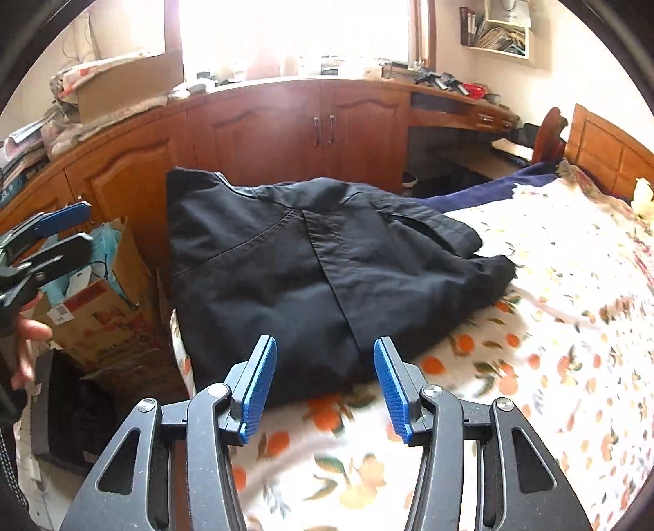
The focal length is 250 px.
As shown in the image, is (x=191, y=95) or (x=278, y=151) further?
(x=278, y=151)

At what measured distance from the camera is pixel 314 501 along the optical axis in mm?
133

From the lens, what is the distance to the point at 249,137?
2.027 feet

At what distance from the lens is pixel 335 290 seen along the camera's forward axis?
205 millimetres

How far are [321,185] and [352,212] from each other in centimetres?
4.4

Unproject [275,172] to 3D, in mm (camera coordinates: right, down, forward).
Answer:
(-154, -339, 723)

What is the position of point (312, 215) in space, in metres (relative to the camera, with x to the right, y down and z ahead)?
(-0.013, -0.065, 0.240)

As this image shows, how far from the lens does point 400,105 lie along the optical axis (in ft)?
2.435

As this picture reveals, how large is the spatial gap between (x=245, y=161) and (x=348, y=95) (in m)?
0.387

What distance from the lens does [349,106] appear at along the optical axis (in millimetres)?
677

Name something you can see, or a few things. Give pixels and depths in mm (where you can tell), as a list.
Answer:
- wooden bed (597, 139)
- folded black garment (327, 265): 217 mm
- orange-print sheet (552, 311)

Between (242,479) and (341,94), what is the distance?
894 mm

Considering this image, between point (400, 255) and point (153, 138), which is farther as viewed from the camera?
point (153, 138)

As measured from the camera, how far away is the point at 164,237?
0.667m

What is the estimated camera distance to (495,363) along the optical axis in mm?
209

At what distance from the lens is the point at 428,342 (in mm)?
207

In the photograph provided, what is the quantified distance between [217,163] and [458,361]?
2.366 ft

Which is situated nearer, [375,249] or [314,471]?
[314,471]
